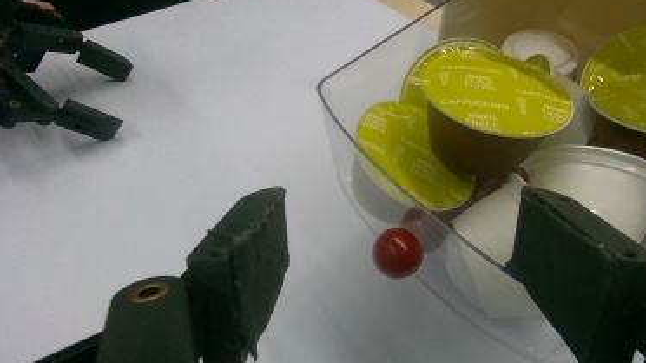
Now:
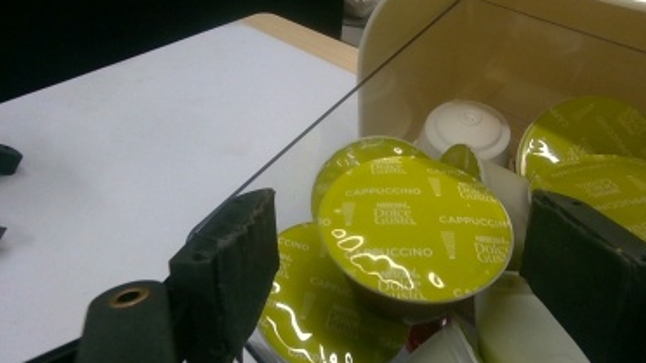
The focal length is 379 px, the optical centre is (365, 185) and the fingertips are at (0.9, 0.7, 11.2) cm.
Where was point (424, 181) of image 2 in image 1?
[504, 67]
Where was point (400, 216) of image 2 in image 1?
[484, 84]
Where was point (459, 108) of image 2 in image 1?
[535, 33]
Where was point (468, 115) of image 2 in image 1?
[542, 39]
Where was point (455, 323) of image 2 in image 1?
[514, 178]
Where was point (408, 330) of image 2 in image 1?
[473, 187]
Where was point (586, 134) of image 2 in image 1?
out of view
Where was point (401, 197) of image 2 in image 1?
[485, 74]
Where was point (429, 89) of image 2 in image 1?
[508, 20]
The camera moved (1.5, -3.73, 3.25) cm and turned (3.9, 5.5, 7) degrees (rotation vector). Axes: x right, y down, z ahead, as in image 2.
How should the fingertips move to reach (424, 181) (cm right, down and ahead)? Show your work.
In image 1: (504, 67)
Lens distortion: small
Corrected for the turn = (504, 67) rotated by (-3.9, -5.5, -7) degrees = (449, 85)
Disparity in y = 85 - 181 = -96 px
Pixels from centre = 85 - 185 = -100 px
Depth = (focal length * move down - pixels from centre * move ahead) / disparity = (379 * (-3.73) - (-100) * 3.25) / (-96) = (-1413.67 - (-325)) / (-96) = -1088.67 / (-96) = 11.3 cm
Right of the camera = (x - centre x) * depth / focal length = (424 - 365) * 11.3 / 379 = 1.8 cm
Down from the camera = (y - centre y) * depth / focal length = (181 - 185) * 11.3 / 379 = -0.1 cm
From the fingertips = (right, down, depth) - fingertips = (1.8, -0.1, 11.3) - (0.9, 0.7, 11.2) = (0.9, -0.8, 0.1) cm
Between the fingers? yes
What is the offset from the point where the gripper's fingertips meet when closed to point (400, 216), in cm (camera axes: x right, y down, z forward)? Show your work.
In image 1: (484, 84)
Lens distortion: small
Corrected for the turn = (484, 84) rotated by (-3.9, -5.5, -7) degrees = (433, 102)
Disparity in y = 102 - 216 = -114 px
Pixels from centre = 102 - 185 = -83 px
Depth = (focal length * move down - pixels from centre * move ahead) / disparity = (379 * (-3.73) - (-83) * 3.25) / (-114) = (-1413.67 - (-269.75)) / (-114) = -1143.92 / (-114) = 10.0 cm
Right of the camera = (x - centre x) * depth / focal length = (400 - 365) * 10.0 / 379 = 0.9 cm
Down from the camera = (y - centre y) * depth / focal length = (216 - 185) * 10.0 / 379 = 0.8 cm
From the fingertips = (right, down, depth) - fingertips = (0.9, 0.8, 10.0) - (0.9, 0.7, 11.2) = (0.0, 0.1, -1.2) cm
Between the fingers? yes
